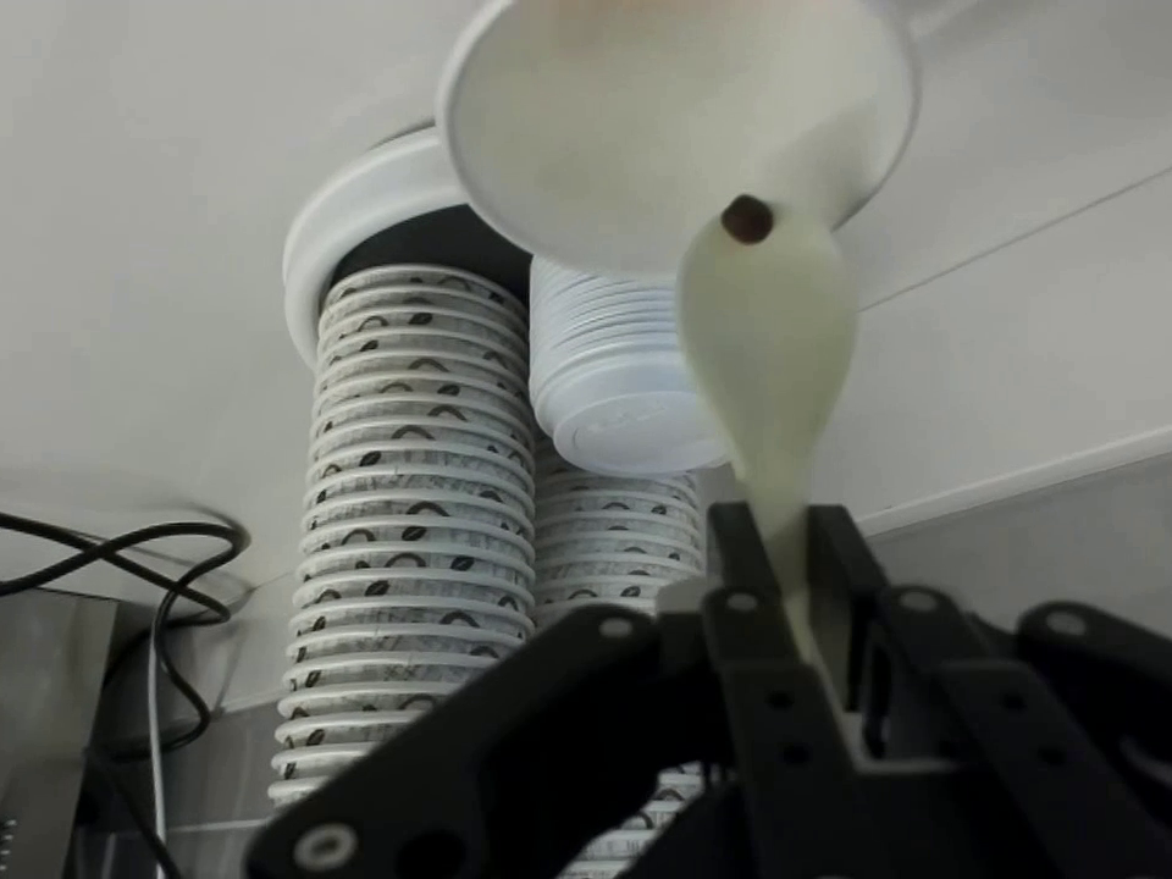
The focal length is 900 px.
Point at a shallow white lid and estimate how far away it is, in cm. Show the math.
Position in the image: (631, 111)
Endpoints: (444, 139), (906, 139)
Span in the image = 906 - 444 = 462 px
Physical span ≈ 9.4 cm
Depth = focal length * physical span / span in the image = 900 * 9.4 / 462 = 18.3 cm
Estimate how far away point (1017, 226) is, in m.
0.34
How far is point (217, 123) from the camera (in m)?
0.32
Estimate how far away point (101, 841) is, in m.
0.91
